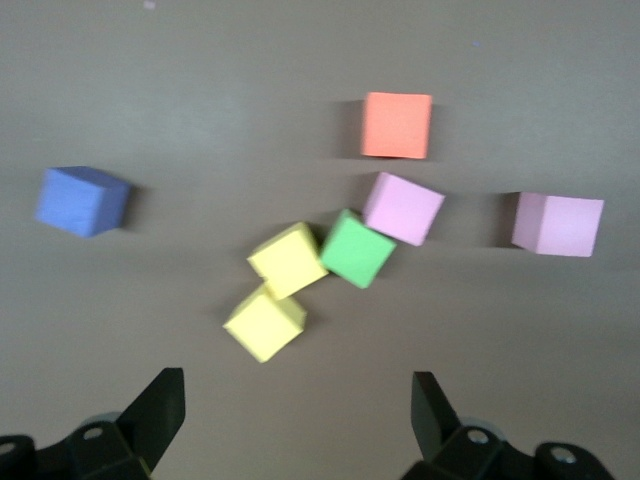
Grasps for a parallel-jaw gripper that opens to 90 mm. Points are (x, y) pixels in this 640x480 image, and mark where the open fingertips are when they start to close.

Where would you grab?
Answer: [[353, 126], [431, 130]]

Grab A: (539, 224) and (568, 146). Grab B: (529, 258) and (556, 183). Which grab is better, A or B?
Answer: B

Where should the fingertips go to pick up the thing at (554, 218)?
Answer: [[550, 259], [560, 184]]

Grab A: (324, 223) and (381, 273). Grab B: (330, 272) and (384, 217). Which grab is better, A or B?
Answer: A

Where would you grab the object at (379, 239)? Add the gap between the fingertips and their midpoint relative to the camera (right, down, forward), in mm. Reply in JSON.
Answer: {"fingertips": [[336, 212], [375, 277]], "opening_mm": 90, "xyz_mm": [39, 1, 450]}

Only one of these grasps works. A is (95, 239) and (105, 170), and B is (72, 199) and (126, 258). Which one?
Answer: A

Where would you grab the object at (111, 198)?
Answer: [[64, 165], [109, 234]]

